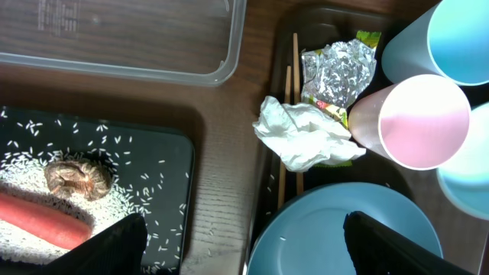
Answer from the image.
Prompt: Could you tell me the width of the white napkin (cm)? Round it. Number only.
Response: 6

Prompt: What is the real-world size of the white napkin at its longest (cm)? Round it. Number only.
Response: 10

